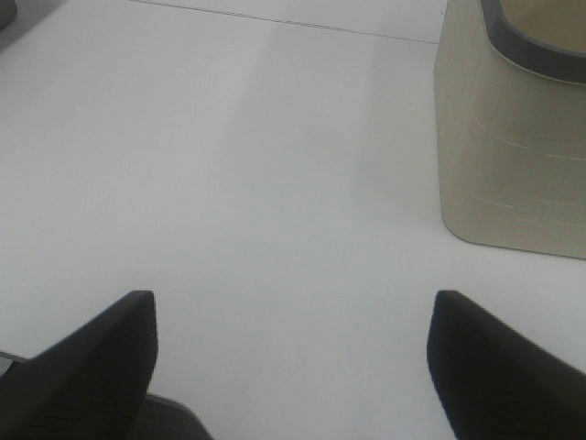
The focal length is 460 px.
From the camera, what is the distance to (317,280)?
39.5 centimetres

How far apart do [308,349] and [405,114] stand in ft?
1.010

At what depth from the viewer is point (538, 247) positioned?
1.336 ft

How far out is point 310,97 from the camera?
1.824ft

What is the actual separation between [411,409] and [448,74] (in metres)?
0.322

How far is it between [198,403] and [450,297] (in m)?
0.272

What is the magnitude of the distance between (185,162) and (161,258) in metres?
0.120

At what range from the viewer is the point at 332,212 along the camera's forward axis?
444 millimetres

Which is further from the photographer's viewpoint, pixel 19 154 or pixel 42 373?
pixel 19 154

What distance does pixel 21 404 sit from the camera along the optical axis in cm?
6.8

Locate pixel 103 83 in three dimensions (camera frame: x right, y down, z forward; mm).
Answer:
(-235, -148, 569)

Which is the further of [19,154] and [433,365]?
[19,154]

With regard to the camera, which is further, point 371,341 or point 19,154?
point 19,154

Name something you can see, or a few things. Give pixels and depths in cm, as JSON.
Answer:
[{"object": "bare white table", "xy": [228, 184], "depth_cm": 46.5}]

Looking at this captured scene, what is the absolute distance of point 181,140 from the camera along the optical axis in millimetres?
506

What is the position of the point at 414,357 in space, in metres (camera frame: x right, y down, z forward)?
(0.093, 0.117, 0.354)

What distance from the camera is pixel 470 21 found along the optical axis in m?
0.375

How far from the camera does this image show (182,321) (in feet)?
1.217
